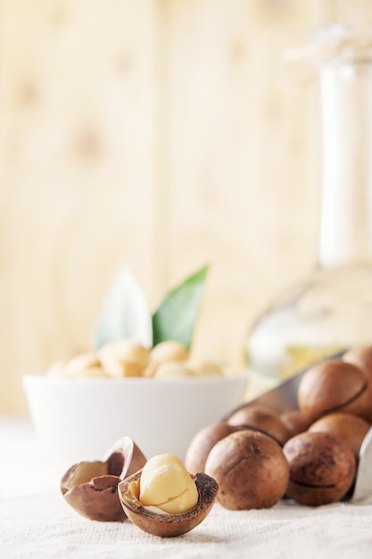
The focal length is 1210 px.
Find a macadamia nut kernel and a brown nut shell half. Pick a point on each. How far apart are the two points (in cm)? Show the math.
Macadamia nut kernel: pixel (167, 485), depth ≈ 34.8 cm
Brown nut shell half: pixel (161, 518), depth ≈ 34.4 cm
Gap across the image ≈ 0.9 cm
Depth gap = 34.8 - 34.4 = 0.4 cm
Total distance = √(gap across the image² + depth gap²) = √(0.9² + 0.4²) = 1.0 cm
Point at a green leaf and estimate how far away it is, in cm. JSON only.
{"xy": [180, 311], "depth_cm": 53.3}
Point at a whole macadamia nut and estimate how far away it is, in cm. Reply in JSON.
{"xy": [248, 471], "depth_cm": 37.9}
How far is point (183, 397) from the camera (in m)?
0.461
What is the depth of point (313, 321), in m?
0.568
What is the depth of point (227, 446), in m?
0.386
